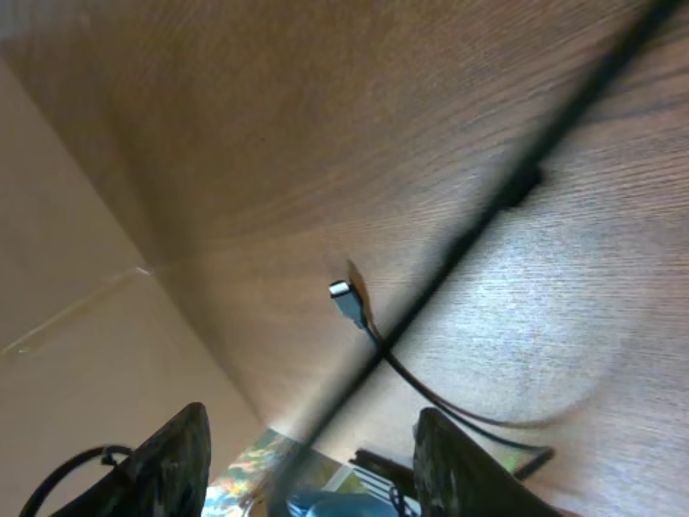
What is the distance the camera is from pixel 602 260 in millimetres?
224

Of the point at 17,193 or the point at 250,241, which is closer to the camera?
the point at 250,241

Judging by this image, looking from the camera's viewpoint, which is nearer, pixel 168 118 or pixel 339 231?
pixel 339 231

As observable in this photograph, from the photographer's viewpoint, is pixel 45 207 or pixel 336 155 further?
pixel 45 207

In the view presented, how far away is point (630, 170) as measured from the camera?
0.19 m

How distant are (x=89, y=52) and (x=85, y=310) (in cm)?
43.0

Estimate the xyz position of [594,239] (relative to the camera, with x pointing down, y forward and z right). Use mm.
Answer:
(-9, 220, 114)

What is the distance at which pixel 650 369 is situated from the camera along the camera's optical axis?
24.1 centimetres

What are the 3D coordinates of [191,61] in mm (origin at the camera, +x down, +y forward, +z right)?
(-153, 353, -119)

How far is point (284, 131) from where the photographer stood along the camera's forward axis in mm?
327

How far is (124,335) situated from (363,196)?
620 millimetres

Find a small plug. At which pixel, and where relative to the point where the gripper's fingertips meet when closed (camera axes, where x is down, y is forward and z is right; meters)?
(342, 293), offset (-0.005, 0.305, 0.003)

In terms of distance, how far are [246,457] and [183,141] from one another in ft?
2.28

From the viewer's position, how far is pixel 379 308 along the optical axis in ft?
1.23

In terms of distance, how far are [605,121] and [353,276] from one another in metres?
0.22

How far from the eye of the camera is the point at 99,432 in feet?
2.40

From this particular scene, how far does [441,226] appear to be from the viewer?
0.28 meters

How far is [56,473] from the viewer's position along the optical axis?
0.69 m
